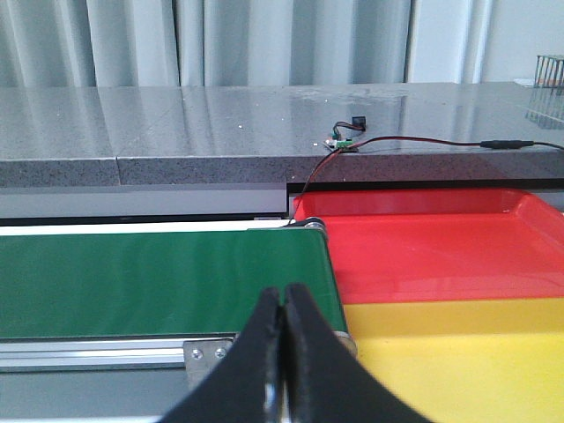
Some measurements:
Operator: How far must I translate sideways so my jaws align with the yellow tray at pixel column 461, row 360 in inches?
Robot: Right: 5.7 inches
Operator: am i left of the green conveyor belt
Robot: No
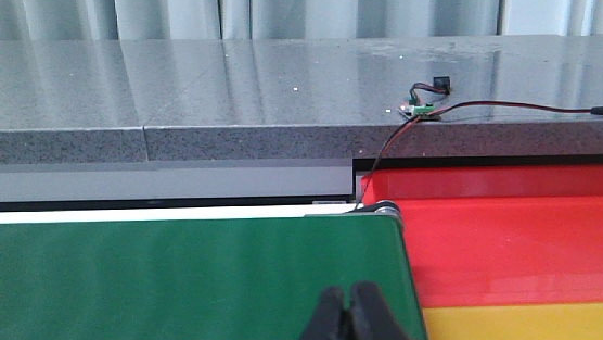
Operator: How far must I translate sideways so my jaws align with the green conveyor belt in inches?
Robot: Left: 2.8 inches
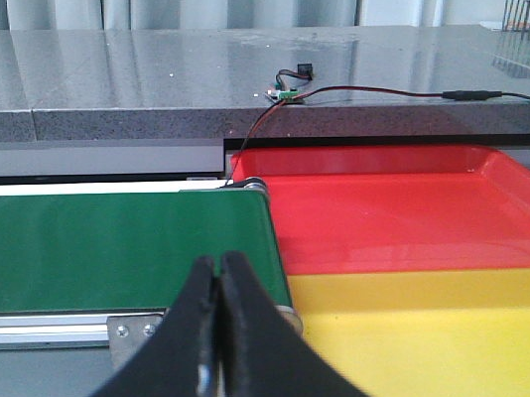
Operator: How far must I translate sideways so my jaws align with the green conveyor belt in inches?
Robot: Left: 3.7 inches
